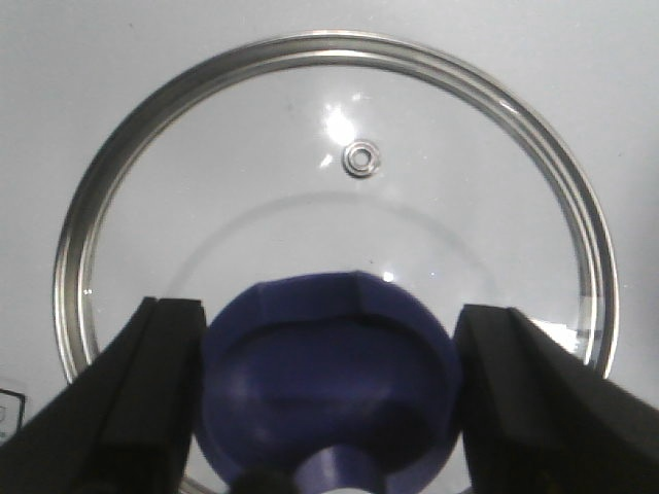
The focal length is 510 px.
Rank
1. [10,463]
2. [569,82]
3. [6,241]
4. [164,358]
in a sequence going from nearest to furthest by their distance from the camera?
[10,463] → [164,358] → [569,82] → [6,241]

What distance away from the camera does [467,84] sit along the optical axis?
16.5 centimetres

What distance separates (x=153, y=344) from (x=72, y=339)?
0.244 feet

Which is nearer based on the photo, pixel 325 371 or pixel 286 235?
pixel 325 371

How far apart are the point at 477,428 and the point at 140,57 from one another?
0.201 m

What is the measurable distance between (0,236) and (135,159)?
0.122 meters

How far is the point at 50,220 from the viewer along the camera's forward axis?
0.764 ft

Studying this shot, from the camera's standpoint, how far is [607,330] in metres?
0.161

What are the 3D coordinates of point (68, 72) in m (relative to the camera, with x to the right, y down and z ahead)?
(-0.114, -0.067, 0.223)

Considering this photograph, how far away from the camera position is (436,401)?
0.094m

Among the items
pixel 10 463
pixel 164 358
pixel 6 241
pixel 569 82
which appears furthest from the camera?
pixel 6 241

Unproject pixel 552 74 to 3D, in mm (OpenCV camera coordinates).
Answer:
(93, -63, 214)

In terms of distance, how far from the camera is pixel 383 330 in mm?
95

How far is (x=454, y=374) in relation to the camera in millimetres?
96

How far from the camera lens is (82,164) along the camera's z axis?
229mm

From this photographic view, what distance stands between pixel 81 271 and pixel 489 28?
0.592 ft

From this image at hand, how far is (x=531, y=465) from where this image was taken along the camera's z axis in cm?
7.9

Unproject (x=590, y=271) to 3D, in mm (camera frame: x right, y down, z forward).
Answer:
(82, 14, 161)

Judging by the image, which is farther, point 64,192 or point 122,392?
point 64,192

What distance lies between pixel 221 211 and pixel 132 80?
0.068 m

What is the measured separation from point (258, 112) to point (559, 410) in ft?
0.574

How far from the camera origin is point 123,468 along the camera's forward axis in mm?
76
